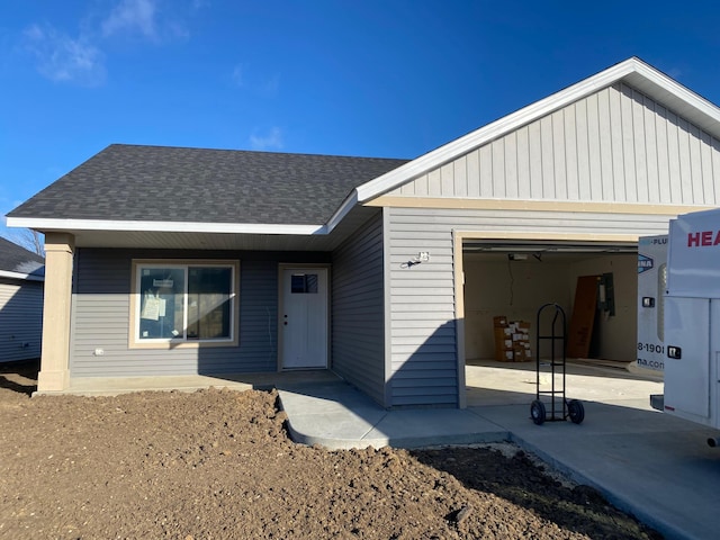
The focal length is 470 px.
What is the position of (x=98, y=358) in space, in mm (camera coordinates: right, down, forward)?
(-5123, 1730, 9266)

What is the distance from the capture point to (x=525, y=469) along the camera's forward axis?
13.7 ft

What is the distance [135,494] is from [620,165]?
7.40 m

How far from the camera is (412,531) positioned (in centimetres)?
305

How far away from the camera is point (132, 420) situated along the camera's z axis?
622cm

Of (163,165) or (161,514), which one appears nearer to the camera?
(161,514)

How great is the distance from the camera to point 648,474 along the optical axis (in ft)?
12.6

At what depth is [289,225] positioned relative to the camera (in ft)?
26.1

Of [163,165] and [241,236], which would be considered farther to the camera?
[163,165]

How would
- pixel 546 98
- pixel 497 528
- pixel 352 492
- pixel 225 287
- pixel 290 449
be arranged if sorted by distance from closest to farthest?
1. pixel 497 528
2. pixel 352 492
3. pixel 290 449
4. pixel 546 98
5. pixel 225 287

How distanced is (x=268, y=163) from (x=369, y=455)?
868 centimetres

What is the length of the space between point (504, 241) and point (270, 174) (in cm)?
587

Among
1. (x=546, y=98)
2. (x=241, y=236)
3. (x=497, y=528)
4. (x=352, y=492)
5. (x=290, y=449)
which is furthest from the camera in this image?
(x=241, y=236)

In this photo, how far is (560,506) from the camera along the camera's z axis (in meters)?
3.36

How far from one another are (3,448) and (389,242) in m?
4.97

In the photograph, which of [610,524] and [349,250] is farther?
[349,250]

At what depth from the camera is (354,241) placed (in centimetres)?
816

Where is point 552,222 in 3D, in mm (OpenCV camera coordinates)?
(2804, -695, 6875)

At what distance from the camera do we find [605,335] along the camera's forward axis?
1312 cm

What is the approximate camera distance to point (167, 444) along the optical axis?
16.9 feet

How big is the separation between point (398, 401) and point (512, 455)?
190 cm

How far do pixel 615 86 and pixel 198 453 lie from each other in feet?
24.9

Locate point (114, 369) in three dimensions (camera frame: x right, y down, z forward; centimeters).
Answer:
(-484, 196, 931)
